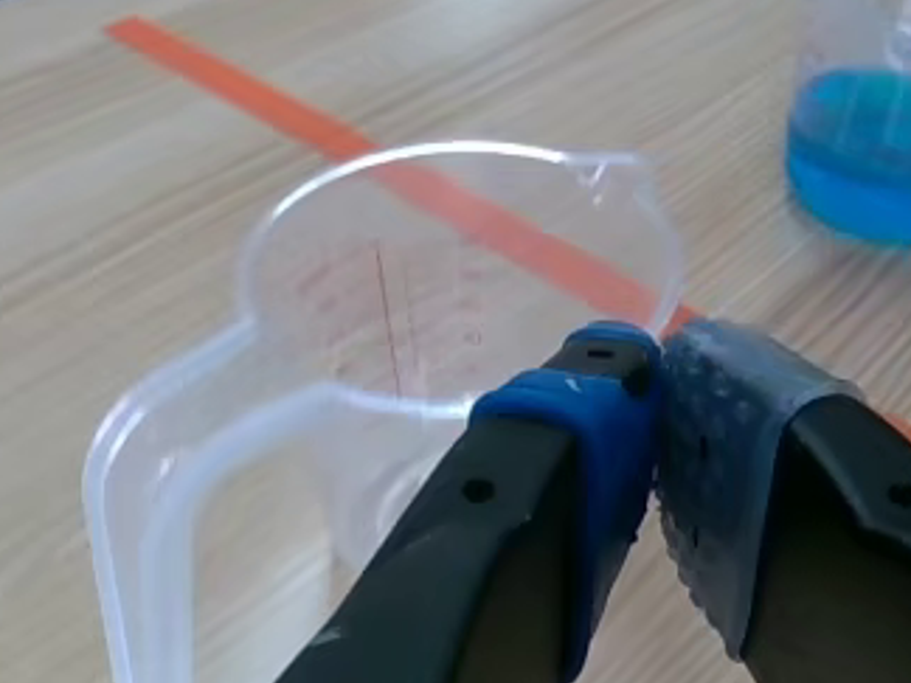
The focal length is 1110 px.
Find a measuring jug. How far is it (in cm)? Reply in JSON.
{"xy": [420, 271], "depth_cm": 27.1}
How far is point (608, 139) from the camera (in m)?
0.44
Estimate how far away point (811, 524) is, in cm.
9.0
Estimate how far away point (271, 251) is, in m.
0.24
